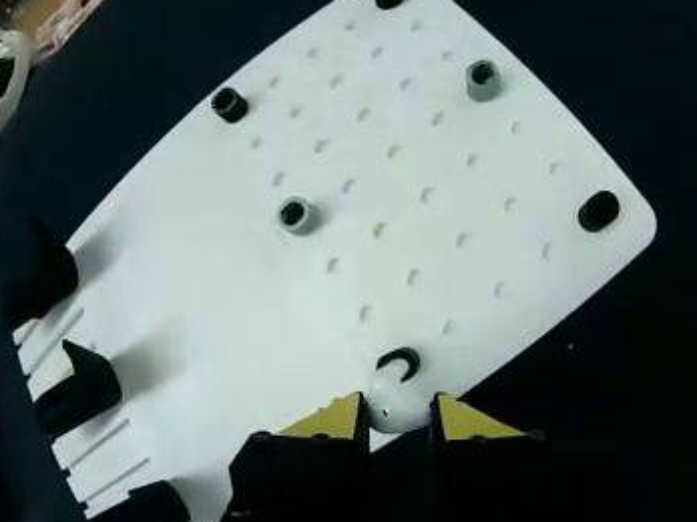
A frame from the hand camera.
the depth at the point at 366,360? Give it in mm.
Approximately 138 mm.
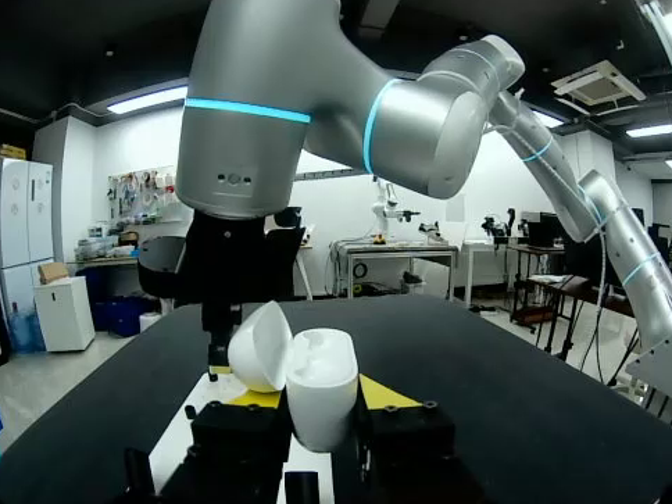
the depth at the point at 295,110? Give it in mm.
Approximately 177 mm.
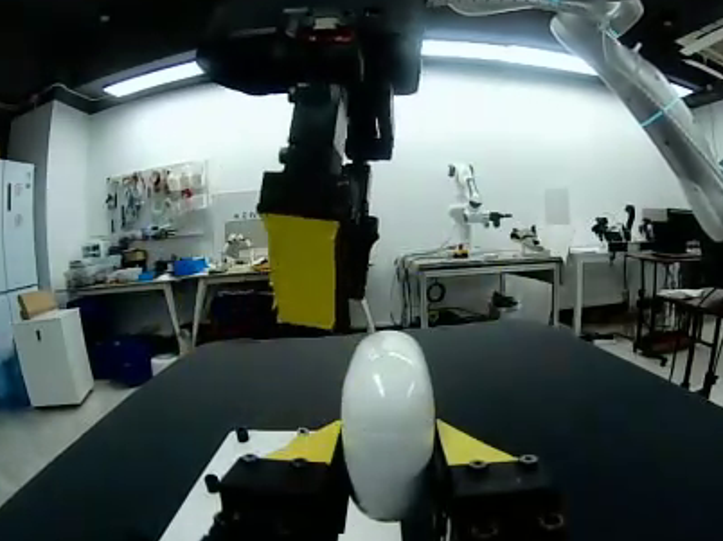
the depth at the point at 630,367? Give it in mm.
Approximately 404 mm.
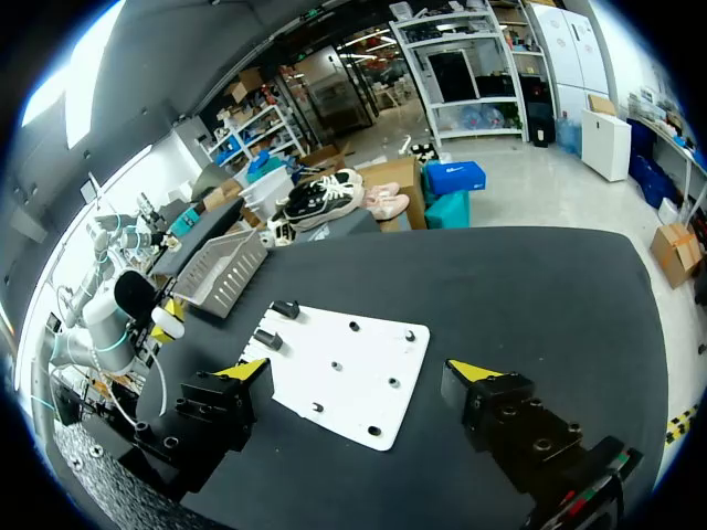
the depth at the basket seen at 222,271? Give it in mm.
Approximately 470 mm.
